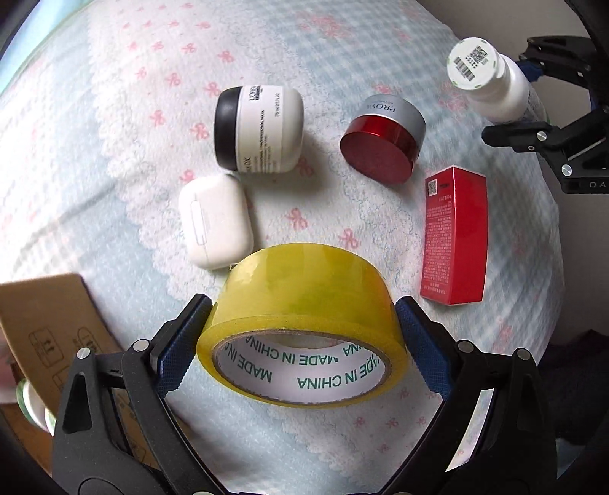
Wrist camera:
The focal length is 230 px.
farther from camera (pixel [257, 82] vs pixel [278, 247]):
pixel [257, 82]
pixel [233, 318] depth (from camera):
3.0 in
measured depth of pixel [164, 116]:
5.4 in
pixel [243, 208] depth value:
5.5 in
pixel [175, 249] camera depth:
5.5 in
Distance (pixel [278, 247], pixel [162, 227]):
3.6 in
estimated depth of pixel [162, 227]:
5.4 in
